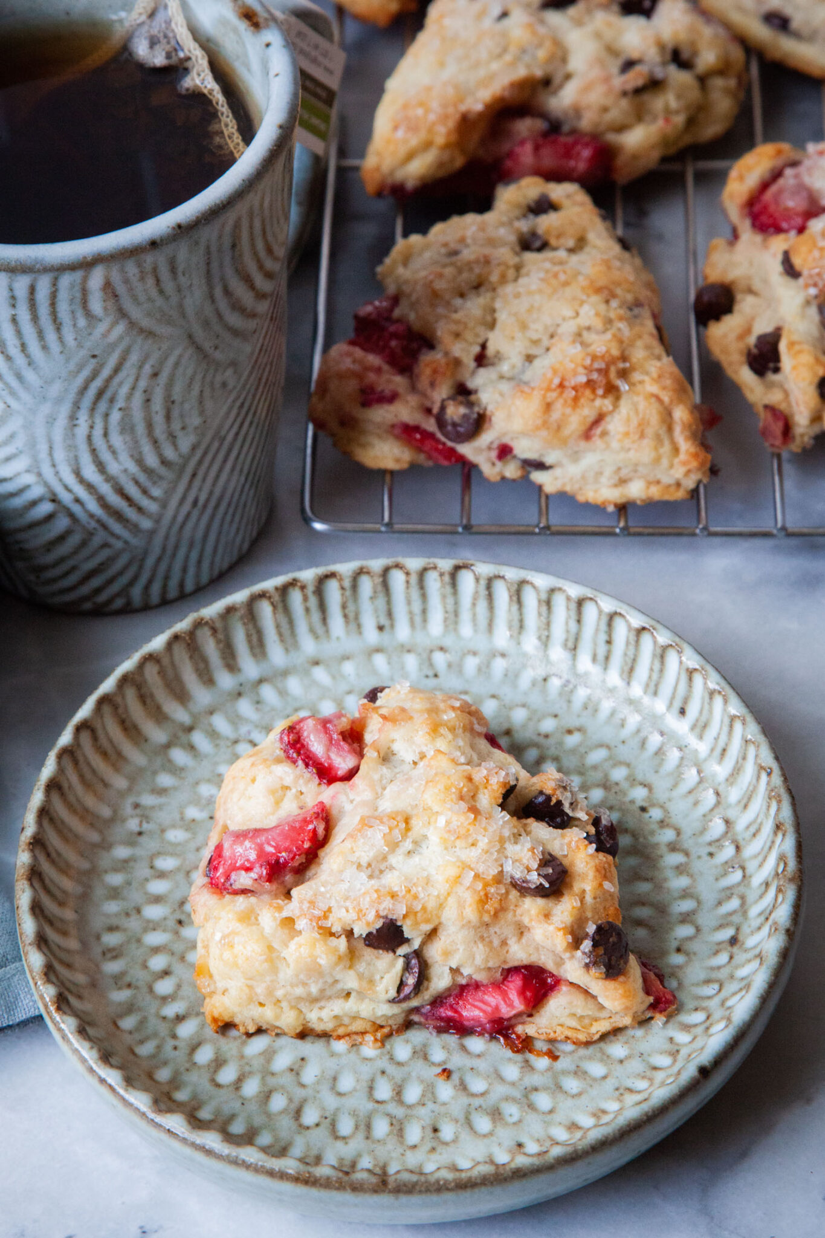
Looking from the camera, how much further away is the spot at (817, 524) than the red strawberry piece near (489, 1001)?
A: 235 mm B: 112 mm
B: 112 mm
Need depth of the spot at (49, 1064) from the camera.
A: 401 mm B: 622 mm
A: 401 mm
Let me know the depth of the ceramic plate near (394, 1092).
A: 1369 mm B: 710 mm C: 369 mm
C: 369 mm
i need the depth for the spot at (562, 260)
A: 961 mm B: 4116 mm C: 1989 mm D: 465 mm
D: 465 mm
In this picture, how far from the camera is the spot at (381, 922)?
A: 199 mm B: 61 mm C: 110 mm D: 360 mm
D: 360 mm
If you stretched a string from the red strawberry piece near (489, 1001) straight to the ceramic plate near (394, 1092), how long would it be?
25 mm
